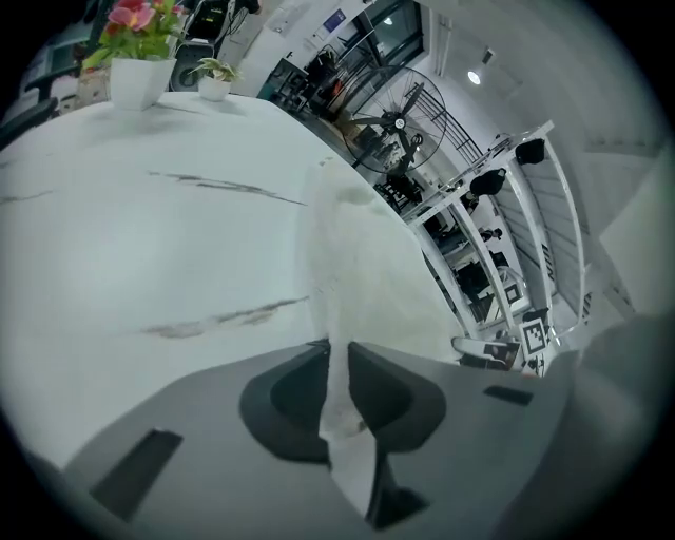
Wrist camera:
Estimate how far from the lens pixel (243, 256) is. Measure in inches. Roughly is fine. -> About 4 inches from the camera.
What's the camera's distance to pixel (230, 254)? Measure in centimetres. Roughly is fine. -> Approximately 10 centimetres.
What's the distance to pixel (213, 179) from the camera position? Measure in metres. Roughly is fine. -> The camera is 0.11 metres from pixel (213, 179).
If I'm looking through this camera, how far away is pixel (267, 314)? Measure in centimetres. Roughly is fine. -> It's roughly 10 centimetres from the lens.
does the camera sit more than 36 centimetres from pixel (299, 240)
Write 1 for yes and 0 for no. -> 0
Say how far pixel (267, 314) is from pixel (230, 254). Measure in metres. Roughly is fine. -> The distance is about 0.05 metres.
